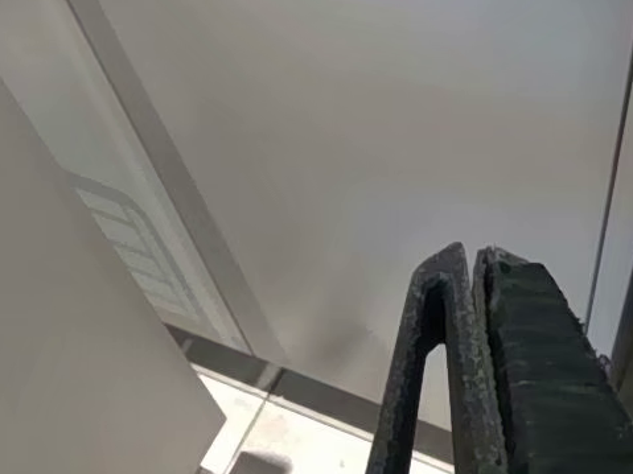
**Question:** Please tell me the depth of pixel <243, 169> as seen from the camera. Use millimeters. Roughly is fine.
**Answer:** 551 mm or so.

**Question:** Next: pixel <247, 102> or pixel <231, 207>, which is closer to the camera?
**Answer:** Pixel <247, 102> is closer.

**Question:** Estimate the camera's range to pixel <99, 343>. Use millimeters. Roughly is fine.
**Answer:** About 605 mm from the camera.

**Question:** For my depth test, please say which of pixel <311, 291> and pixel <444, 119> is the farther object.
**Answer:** Pixel <311, 291> is deeper.

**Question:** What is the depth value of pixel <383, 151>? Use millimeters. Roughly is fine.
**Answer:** It's about 460 mm away.

